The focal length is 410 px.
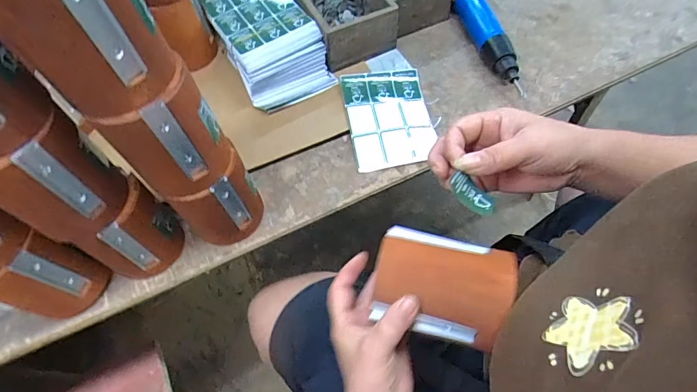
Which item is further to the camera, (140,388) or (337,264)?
(337,264)

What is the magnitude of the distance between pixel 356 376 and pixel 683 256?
22.4 centimetres

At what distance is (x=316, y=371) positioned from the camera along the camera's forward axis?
457mm

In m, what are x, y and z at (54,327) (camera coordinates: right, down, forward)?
(-0.293, 0.132, 0.408)

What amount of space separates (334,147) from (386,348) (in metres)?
0.268

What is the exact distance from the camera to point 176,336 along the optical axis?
104.3cm

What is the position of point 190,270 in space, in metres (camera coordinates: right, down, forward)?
(-0.168, 0.078, 0.432)

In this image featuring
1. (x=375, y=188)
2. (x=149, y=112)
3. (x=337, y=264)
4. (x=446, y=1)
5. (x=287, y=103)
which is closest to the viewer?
(x=149, y=112)

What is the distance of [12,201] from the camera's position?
0.294 metres

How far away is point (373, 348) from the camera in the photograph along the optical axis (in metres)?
0.298

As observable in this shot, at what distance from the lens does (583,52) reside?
561 mm

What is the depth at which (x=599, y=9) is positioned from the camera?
23.80 inches

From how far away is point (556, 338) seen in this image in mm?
215

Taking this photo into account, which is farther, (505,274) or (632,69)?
(632,69)

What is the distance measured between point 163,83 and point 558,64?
50.3 centimetres

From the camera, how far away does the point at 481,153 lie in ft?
0.992

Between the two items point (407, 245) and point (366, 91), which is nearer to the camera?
point (407, 245)

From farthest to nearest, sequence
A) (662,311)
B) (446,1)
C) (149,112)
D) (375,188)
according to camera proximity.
1. (446,1)
2. (375,188)
3. (149,112)
4. (662,311)

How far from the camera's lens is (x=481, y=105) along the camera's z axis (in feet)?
1.713

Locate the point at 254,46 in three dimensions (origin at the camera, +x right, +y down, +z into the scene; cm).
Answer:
(-11.4, -18.2, 49.7)

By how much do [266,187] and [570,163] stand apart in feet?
1.031

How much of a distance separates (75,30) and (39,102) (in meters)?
0.081

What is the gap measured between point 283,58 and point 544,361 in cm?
42.4
